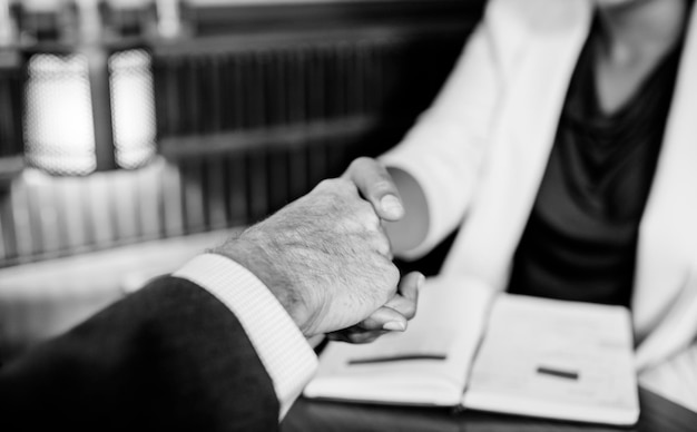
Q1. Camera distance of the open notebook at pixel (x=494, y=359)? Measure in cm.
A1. Roughly 111cm from the viewpoint.

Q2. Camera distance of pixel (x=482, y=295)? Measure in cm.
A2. Roughly 124cm from the viewpoint.

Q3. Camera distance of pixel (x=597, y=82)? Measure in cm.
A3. Roughly 153cm from the viewpoint.

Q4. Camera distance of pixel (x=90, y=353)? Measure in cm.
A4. Roughly 77cm from the viewpoint.

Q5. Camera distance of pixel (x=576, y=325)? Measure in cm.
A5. Roughly 119cm from the viewpoint.

